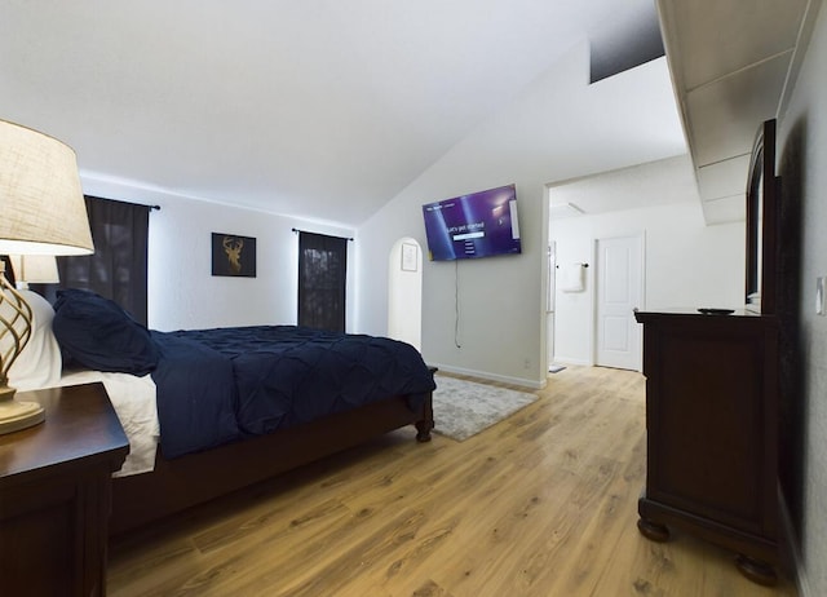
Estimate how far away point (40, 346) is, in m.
1.326
